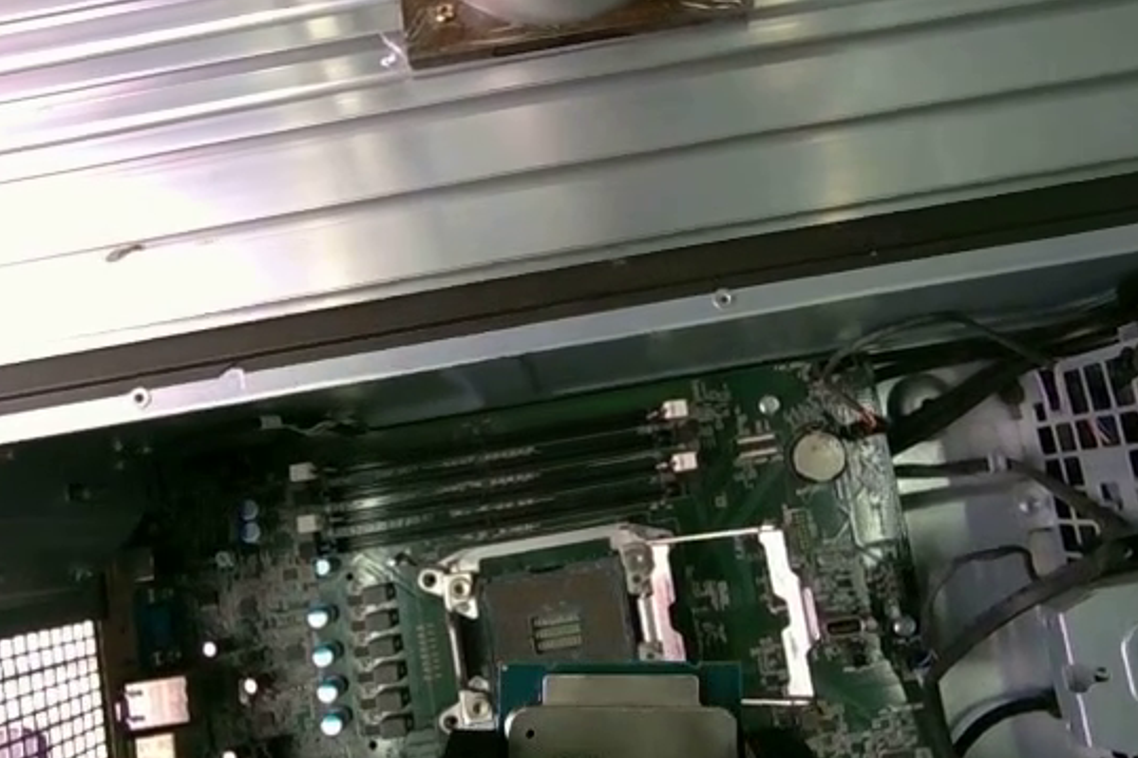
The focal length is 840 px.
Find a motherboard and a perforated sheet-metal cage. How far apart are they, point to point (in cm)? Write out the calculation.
Motherboard: pixel (708, 518), depth ≈ 33.4 cm
Perforated sheet-metal cage: pixel (22, 718), depth ≈ 25.6 cm
Offset in the image plane ≈ 23.2 cm
Depth offset = 33.4 - 25.6 = 7.8 cm
Total distance = √(offset in the image plane² + depth offset²) = √(23.2² + 7.8²) = 24.5 cm
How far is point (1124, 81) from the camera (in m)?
0.368
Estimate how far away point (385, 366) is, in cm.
19.3
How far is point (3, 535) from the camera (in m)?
0.226
